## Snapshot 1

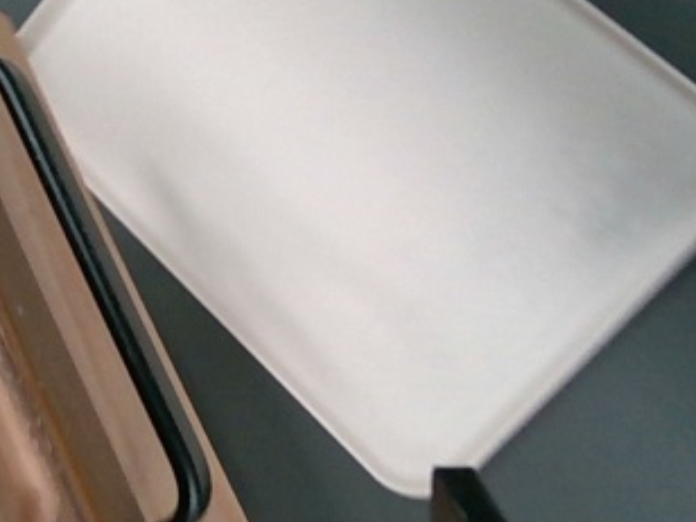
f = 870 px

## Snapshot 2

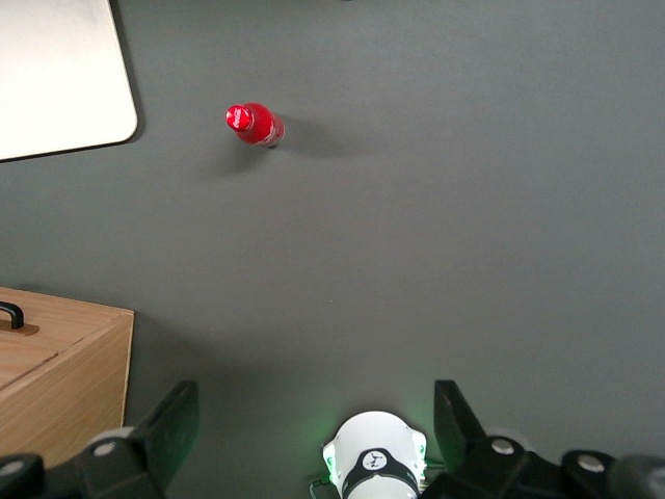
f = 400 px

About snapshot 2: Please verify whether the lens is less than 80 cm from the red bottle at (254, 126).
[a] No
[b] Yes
[b]

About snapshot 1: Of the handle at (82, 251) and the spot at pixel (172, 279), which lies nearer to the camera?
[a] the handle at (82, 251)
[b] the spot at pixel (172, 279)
[a]

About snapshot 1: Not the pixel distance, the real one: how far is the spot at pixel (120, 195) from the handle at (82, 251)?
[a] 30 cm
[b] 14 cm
[a]

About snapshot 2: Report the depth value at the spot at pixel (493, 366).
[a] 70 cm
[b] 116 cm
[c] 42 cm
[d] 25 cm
[a]

